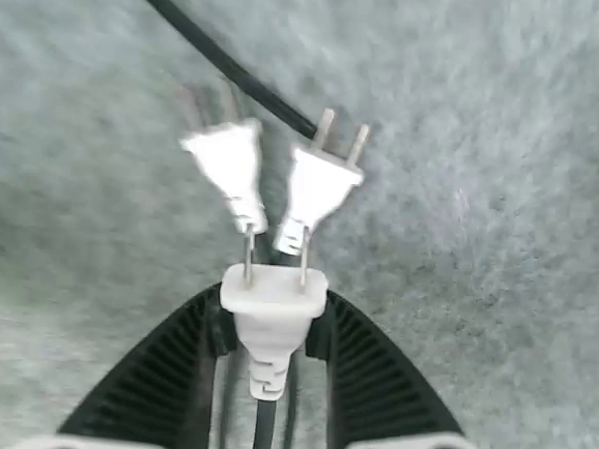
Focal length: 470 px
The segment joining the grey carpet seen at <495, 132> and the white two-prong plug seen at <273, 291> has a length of 98 mm.
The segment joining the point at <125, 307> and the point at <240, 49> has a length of 116 mm.
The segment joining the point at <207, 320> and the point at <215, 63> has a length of 83 mm.
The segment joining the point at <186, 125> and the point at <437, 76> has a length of 85 mm.
